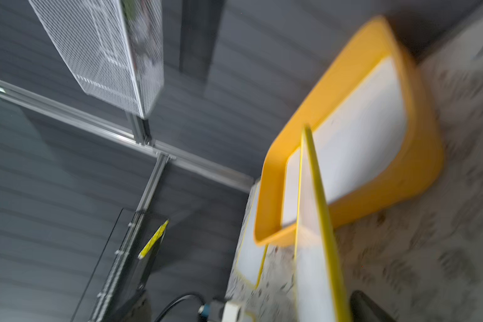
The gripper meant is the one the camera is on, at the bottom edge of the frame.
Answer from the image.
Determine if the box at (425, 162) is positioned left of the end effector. no
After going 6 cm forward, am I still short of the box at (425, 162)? yes
